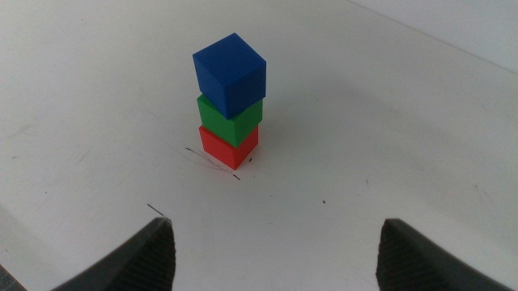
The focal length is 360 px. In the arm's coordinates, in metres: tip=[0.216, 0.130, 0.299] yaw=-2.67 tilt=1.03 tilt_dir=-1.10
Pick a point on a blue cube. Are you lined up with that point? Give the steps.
Blue cube: pixel (231, 73)
Spot straight below the gripper: below the picture
Offset right in the picture ≈ -0.031 m
Offset up in the picture ≈ 0.209 m
Picture right, in the arm's axes = (cos(yaw), sin(yaw)) = (cos(-2.67), sin(-2.67)) = (-0.891, -0.454)
Picture up, in the arm's axes = (-sin(yaw), cos(yaw)) = (0.454, -0.891)
Move = offset right × picture right + offset up × picture up = -0.031 × (-0.891, -0.454) + 0.209 × (0.454, -0.891) = (0.123, -0.172) m
New position = tip + move = (0.216, 0.130) + (0.123, -0.172) = (0.339, -0.042) m
Distance to move = √(0.123² + (-0.172)²) = 0.211 m
Lined up (within 0.02 m)? 0.211 ≥ 0.02, so no
